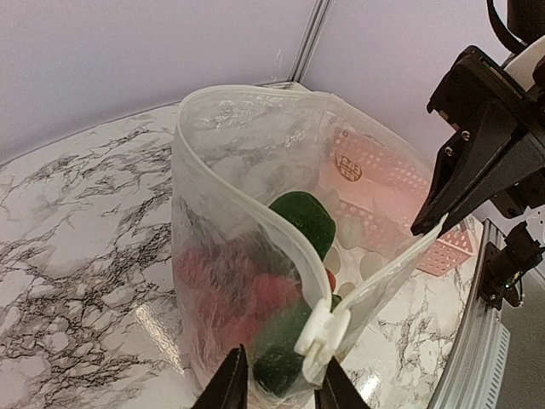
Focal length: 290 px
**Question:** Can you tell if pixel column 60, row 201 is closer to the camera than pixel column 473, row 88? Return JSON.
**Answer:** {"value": false}

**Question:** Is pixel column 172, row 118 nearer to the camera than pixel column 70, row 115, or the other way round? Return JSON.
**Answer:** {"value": "pixel column 70, row 115"}

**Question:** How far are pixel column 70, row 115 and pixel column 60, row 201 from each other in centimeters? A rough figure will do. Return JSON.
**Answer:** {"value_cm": 19}

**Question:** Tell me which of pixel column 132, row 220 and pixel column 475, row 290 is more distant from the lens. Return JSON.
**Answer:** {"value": "pixel column 475, row 290"}

